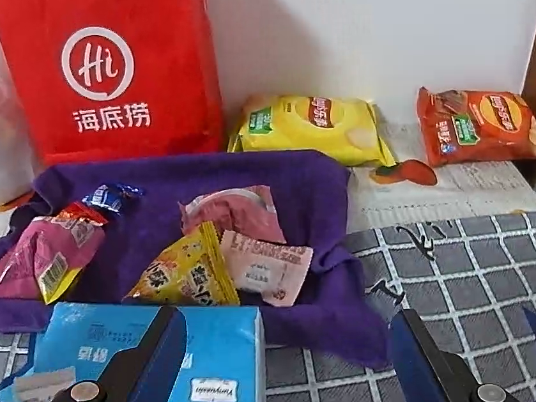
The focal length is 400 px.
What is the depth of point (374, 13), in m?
0.44
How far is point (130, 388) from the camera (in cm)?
7.5
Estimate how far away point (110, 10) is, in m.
0.31
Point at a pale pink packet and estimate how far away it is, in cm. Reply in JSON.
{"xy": [271, 270], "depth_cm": 30.8}
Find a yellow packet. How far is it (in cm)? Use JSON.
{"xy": [338, 129], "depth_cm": 45.0}
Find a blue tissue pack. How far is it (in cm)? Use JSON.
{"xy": [218, 397], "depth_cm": 20.1}
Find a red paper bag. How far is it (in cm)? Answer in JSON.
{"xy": [105, 34], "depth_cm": 32.6}
